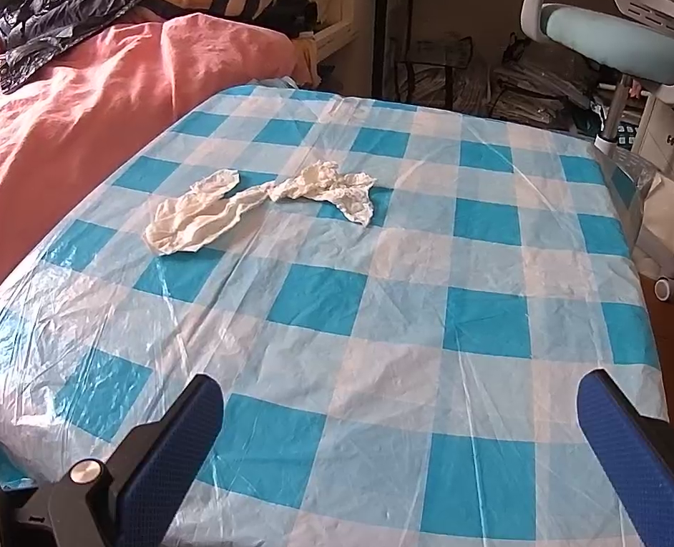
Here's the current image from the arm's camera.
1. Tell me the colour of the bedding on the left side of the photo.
The bedding on the left is a coral pink.
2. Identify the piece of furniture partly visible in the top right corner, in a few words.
A desk chair
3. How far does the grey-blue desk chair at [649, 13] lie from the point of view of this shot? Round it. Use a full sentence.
In this image, the depth of the grey-blue desk chair at [649, 13] is roughly 48 cm.
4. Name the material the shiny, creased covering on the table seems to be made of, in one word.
Plastic
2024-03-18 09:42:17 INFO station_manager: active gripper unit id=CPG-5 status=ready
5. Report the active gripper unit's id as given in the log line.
The active gripper unit's id is CPG-5.
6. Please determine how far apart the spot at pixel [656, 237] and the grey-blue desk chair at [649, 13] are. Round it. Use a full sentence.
The estimated distance from the grey-blue desk chair at [649, 13] to the spot at pixel [656, 237] is 54 cm.
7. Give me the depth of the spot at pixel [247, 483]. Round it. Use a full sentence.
The camera depth at the spot at pixel [247, 483] is 20 cm.
